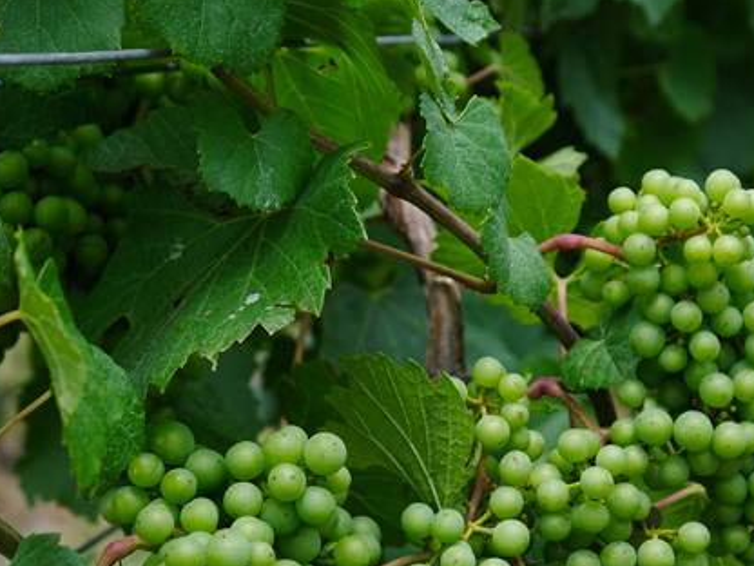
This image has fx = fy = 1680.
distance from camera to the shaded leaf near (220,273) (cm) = 53
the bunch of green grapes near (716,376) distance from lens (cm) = 52
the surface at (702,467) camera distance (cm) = 53
